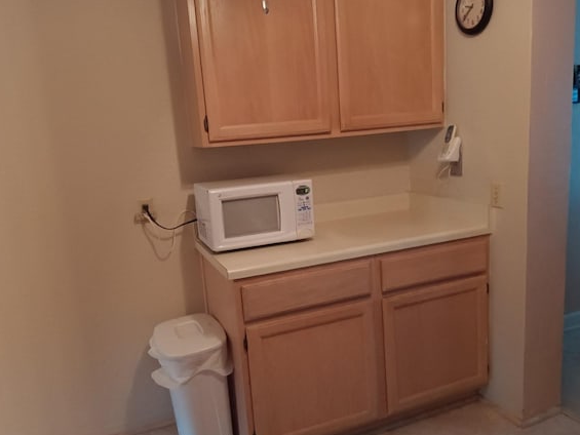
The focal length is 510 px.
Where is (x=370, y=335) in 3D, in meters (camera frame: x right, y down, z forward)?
(0.34, 0.50, 2.15)

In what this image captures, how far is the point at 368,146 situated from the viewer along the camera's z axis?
8.93ft

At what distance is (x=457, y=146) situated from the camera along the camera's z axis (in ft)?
7.80

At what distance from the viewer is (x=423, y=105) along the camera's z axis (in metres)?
2.43

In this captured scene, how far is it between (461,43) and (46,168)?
1.89 m

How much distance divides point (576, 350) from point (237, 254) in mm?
2180

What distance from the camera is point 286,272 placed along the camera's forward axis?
1.96 metres

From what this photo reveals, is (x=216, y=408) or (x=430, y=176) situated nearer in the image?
(x=216, y=408)

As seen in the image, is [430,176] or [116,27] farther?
[430,176]

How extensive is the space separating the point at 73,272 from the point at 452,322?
5.61 ft

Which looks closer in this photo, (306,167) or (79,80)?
(79,80)

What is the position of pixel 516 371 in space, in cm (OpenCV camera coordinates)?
(103, 70, 229)

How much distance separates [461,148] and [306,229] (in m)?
0.85

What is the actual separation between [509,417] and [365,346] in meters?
0.82

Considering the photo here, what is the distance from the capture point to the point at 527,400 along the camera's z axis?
7.50 ft

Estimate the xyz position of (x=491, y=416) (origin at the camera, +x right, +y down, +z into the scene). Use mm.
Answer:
(949, 937, 2380)

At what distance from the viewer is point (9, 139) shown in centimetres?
211

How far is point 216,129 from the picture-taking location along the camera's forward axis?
6.85ft

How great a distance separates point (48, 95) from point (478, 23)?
183cm

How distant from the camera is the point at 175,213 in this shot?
2.41m

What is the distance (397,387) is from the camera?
224cm
